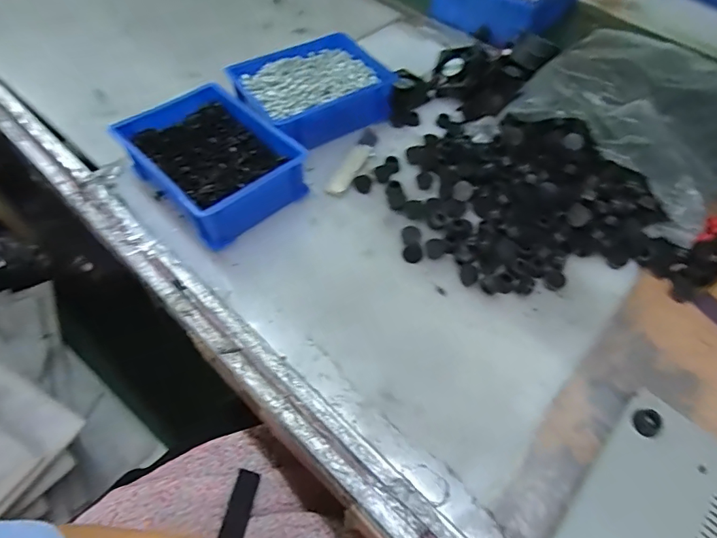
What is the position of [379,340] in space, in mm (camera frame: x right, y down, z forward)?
(23, 73, 455)

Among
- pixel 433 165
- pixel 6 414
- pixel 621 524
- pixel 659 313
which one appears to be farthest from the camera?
pixel 6 414

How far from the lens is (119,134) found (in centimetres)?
53.7

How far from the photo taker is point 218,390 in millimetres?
1575

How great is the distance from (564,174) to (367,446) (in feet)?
1.315

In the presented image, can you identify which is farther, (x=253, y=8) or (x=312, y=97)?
(x=253, y=8)

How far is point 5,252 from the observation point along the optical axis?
1092mm

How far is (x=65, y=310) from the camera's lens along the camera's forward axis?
1.277 meters

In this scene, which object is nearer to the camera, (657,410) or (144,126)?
(657,410)

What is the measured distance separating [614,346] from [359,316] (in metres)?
0.270

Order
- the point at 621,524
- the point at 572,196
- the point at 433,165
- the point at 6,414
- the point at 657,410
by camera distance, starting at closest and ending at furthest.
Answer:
the point at 621,524 < the point at 657,410 < the point at 572,196 < the point at 433,165 < the point at 6,414

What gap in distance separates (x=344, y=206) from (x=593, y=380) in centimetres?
34.5

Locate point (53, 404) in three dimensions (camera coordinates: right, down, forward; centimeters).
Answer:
(-53.3, 23.9, 83.0)

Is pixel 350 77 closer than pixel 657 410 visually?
No

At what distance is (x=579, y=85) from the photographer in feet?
1.943

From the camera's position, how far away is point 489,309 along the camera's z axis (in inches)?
18.61

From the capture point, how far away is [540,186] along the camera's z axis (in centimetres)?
54.1

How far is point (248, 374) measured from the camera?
432 millimetres

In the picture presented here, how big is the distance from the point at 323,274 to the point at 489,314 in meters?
0.188

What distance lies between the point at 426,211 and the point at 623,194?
242 mm

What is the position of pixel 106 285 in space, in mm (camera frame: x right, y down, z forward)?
(-711, 48, 1326)

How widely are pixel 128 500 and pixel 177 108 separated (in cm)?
44.4

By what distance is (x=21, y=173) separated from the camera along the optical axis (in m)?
1.075
